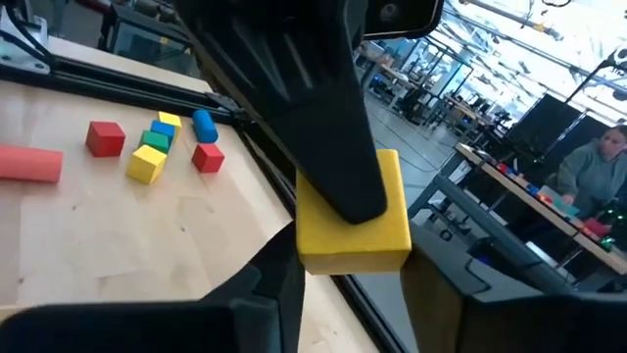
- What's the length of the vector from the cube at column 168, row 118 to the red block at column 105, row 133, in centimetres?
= 11.3
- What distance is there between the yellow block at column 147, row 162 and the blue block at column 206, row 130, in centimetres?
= 15.2
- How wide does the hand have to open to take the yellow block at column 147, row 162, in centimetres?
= 3.3
